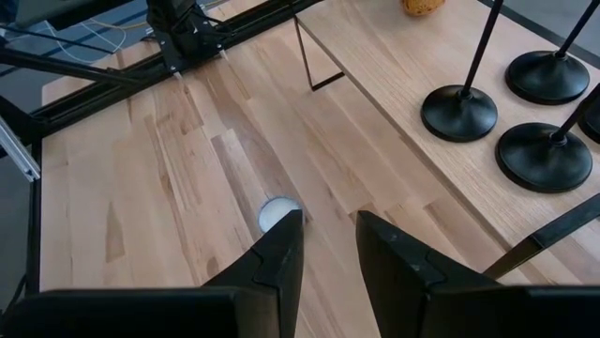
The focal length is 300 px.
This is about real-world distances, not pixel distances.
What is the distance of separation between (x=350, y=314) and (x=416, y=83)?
276 millimetres

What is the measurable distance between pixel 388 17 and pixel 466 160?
0.758 feet

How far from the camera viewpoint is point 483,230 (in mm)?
380

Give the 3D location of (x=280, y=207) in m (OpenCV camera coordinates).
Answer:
(-0.034, 0.050, 0.413)

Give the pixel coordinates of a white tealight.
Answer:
(274,215)

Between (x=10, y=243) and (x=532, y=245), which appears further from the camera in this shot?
(x=10, y=243)

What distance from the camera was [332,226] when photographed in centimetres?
41.9

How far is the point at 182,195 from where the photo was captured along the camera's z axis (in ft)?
1.609

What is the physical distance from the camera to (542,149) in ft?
0.815

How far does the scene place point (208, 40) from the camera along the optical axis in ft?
2.108

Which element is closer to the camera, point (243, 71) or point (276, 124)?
point (276, 124)

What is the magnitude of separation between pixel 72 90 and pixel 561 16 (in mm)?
2272

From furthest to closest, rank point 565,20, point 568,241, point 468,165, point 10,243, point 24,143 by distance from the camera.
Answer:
point 565,20 > point 24,143 > point 10,243 > point 568,241 > point 468,165

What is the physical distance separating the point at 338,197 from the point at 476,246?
0.604 ft

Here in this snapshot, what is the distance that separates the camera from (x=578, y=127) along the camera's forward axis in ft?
0.896

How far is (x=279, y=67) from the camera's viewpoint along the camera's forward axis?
60.8 cm

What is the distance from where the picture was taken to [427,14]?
1.272 ft

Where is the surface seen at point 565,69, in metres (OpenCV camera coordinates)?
(0.247, -0.096, 0.287)
